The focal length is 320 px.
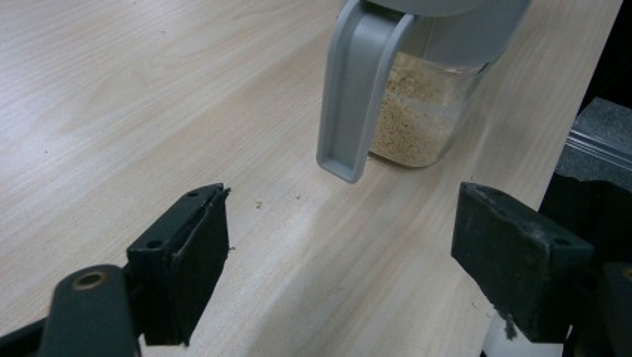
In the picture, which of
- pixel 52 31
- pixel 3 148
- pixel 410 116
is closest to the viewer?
pixel 410 116

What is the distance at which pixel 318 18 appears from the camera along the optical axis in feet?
0.92

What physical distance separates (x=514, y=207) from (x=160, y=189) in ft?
0.53

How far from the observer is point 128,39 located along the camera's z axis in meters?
0.25

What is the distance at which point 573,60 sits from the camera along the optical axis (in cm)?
25.4

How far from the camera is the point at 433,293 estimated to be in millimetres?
143

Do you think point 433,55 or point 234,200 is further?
point 234,200

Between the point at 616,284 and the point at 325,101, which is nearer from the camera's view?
the point at 616,284

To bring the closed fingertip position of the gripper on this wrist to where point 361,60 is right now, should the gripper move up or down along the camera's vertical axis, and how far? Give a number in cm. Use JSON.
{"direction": "up", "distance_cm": 4.8}

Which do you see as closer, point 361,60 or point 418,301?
point 361,60

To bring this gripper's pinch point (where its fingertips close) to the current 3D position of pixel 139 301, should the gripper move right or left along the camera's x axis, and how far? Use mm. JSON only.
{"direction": "left", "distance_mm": 45}

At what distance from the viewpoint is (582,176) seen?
83.5 cm

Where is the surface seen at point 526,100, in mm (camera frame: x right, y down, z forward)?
(146, -55, 223)

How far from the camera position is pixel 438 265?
0.15 m

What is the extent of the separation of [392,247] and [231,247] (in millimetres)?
77

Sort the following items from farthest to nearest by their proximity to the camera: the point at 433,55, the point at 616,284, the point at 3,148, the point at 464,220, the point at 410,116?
the point at 3,148
the point at 410,116
the point at 433,55
the point at 464,220
the point at 616,284

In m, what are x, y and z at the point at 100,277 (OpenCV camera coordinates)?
(-0.042, 0.019, 0.063)

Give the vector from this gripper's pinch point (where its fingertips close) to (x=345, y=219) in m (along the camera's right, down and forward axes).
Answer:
(0.005, 0.013, 0.051)

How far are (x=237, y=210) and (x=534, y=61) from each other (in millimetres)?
252

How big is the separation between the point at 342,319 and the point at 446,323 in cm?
4.4

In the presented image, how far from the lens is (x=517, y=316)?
75 mm

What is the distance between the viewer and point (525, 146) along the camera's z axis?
19.7 cm

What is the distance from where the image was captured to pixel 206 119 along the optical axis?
203mm

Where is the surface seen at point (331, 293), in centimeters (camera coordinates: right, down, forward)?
(0.7, 5.1, 14.2)

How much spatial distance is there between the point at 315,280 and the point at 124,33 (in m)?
0.25

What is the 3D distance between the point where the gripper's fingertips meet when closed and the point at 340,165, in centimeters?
3.5

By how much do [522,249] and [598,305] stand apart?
1.6 cm
